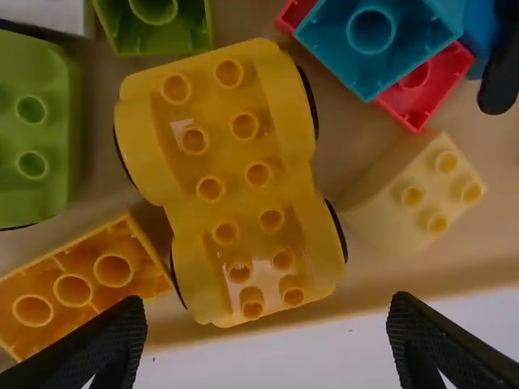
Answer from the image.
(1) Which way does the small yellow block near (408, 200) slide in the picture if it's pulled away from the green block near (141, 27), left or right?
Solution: Right.
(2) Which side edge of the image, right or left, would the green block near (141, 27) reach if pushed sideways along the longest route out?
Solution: Right.
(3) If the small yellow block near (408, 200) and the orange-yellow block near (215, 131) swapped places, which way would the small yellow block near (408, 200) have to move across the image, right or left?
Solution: Left.
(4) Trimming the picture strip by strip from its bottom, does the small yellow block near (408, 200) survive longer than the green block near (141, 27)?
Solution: No.
